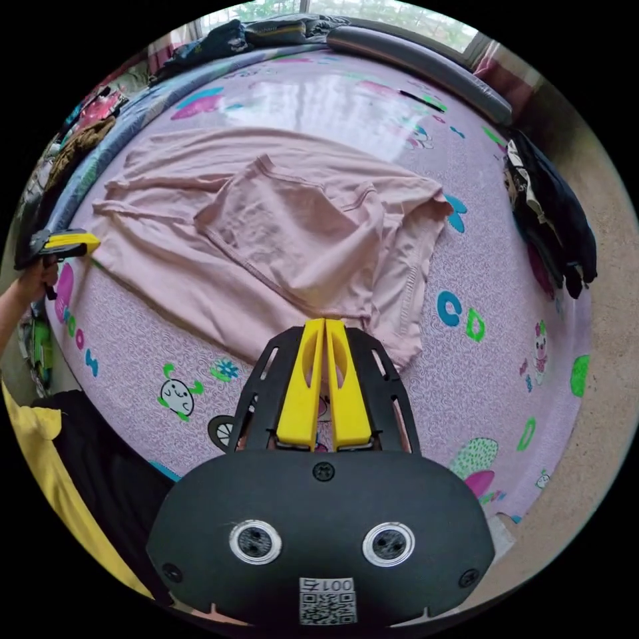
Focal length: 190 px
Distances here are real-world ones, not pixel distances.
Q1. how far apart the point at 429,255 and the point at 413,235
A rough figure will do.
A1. about 1 inch

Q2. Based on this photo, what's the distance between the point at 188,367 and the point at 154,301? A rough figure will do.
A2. about 3 inches

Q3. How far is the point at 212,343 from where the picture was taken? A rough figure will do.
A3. about 6 inches

